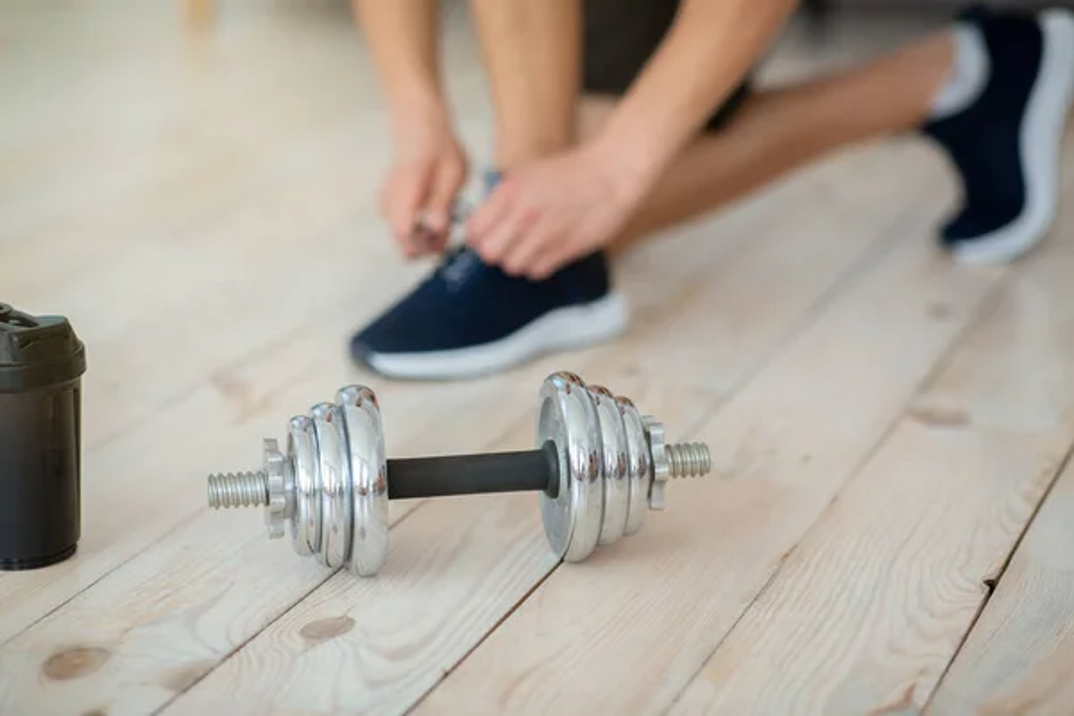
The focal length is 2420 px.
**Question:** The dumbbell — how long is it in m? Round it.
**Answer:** 0.4 m

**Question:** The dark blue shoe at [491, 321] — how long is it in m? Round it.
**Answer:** 0.3 m

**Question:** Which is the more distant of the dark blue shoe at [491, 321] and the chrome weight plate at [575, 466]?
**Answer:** the dark blue shoe

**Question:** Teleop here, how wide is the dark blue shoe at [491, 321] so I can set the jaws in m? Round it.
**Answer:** 0.1 m

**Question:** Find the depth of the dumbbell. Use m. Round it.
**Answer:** 1.8 m

